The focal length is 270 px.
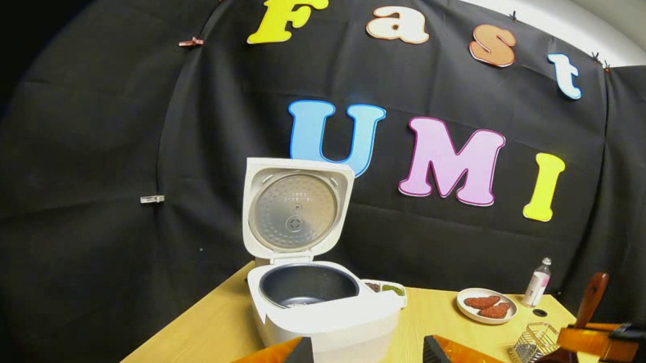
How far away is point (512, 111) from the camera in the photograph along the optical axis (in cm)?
75.0

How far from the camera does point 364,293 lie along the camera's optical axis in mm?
476

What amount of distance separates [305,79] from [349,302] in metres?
0.831

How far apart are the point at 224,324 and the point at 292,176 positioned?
41.7cm

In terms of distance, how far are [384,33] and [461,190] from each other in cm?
74.3

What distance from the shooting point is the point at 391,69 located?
33.35 inches

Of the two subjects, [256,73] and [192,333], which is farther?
[256,73]

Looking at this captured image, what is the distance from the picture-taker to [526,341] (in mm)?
340

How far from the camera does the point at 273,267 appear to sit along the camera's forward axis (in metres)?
0.552

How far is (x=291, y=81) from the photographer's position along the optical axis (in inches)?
35.36

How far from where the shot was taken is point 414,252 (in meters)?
0.847

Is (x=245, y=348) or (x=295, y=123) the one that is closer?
(x=245, y=348)

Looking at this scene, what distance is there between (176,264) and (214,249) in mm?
209

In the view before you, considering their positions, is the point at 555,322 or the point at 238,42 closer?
the point at 555,322

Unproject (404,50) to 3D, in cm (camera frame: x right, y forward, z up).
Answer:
(27.1, 83.6, 57.4)

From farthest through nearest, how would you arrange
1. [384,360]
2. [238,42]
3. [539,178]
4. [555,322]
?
[238,42]
[539,178]
[555,322]
[384,360]

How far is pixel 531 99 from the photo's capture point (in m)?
0.726

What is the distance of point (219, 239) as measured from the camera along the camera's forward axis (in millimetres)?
950

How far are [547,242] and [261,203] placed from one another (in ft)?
3.458

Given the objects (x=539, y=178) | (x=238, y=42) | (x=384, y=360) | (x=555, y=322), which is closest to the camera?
(x=384, y=360)

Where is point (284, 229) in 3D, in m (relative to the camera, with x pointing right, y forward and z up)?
(-0.089, 0.578, -0.120)

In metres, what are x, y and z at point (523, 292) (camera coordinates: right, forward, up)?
(0.813, 0.742, -0.493)

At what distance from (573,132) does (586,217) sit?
1.449ft
